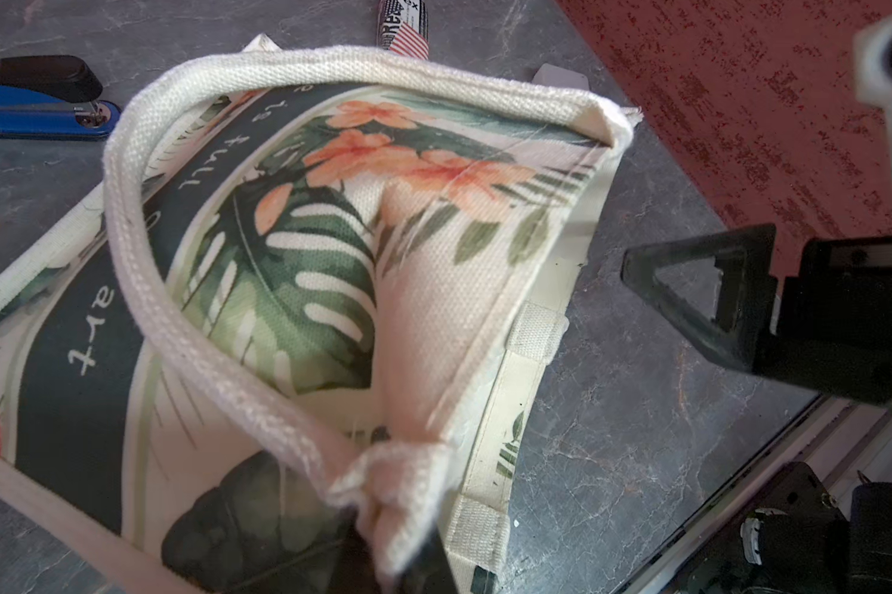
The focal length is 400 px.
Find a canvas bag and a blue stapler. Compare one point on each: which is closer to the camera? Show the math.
Canvas bag: at (303, 170), depth ≈ 13.5 cm
Blue stapler: at (25, 98), depth ≈ 32.6 cm
Comparison: 13.5 < 32.6
Closer: canvas bag
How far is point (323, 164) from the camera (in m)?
0.135
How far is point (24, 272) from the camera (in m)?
0.159
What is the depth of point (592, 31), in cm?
68.1
